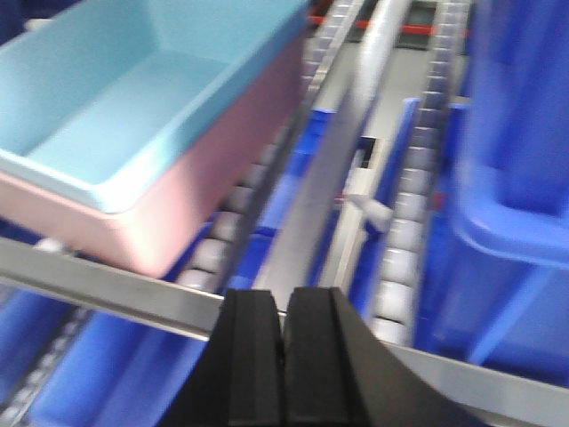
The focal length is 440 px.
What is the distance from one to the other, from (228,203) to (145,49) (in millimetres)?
242

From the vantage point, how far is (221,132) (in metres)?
0.39

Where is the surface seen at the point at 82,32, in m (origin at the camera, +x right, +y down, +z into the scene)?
(-0.214, -0.178, 0.473)

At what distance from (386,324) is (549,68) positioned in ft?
0.78

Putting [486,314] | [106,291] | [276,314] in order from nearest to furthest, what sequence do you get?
[276,314], [486,314], [106,291]

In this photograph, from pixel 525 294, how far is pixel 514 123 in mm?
96

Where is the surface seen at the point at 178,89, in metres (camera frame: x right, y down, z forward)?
(-0.125, -0.131, 0.524)

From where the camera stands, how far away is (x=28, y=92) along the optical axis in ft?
1.45

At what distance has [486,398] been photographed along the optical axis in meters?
0.30

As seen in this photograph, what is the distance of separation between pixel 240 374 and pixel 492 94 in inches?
9.79

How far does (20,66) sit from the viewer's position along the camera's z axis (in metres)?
0.43

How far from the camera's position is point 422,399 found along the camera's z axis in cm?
6.8

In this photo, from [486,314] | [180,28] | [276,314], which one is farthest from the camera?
[180,28]

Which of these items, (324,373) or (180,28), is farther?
(180,28)

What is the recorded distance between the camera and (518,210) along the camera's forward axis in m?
0.21

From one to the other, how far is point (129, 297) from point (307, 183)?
0.19 m

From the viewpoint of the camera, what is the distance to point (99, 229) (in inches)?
13.02

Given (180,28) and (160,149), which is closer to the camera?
(160,149)

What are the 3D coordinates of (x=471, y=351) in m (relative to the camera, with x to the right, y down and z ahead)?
(0.129, 0.105, 0.304)

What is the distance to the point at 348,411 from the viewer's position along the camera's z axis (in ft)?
0.24

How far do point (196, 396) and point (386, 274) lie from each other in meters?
0.33

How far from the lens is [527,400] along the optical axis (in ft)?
0.95

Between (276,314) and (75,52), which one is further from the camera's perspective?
(75,52)
